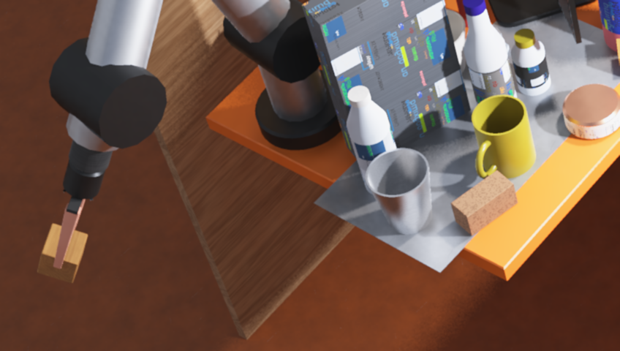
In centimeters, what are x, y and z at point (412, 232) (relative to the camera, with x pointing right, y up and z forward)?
(14.7, -8.2, 289.0)

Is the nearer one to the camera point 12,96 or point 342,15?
point 342,15

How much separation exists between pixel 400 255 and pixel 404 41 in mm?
937

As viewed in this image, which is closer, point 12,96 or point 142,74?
point 142,74

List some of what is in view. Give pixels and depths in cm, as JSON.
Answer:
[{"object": "can", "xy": [592, 111], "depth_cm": 292.1}, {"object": "bottle", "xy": [485, 55], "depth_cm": 288.7}]

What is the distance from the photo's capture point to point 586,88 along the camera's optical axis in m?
2.954

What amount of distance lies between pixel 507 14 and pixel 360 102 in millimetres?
409

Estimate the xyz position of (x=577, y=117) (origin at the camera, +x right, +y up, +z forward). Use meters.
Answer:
(0.386, 0.084, 2.920)

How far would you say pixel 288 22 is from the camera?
2.891 m

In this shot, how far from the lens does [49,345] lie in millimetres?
3794

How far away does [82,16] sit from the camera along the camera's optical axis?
4396 mm

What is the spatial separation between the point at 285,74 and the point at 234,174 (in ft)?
1.878

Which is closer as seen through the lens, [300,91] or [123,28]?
[123,28]

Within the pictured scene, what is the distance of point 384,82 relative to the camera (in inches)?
114.33

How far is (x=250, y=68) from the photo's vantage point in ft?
11.144

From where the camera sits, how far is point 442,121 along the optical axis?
3011mm

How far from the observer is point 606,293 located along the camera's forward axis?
3.579 meters

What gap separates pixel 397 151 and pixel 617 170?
99.6 centimetres
